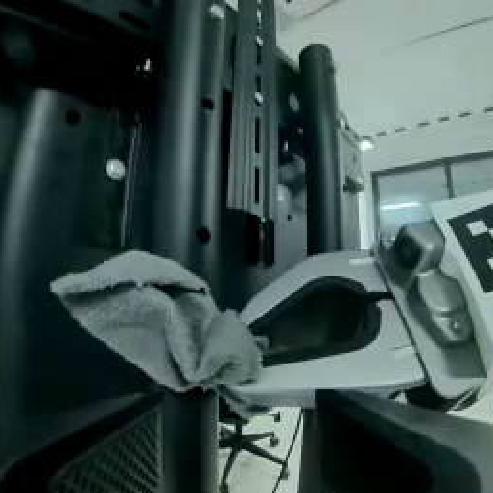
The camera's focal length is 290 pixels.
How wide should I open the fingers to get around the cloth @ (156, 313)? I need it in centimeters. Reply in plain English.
Measured across, the cloth @ (156, 313) comes to 5.0 centimeters.
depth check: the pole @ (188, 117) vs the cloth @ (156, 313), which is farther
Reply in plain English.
As for the pole @ (188, 117) and the cloth @ (156, 313), the farther away is the pole.
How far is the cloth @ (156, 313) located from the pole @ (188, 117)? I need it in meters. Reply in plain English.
Taking depth into account, the cloth @ (156, 313) and the pole @ (188, 117) are 0.129 meters apart.
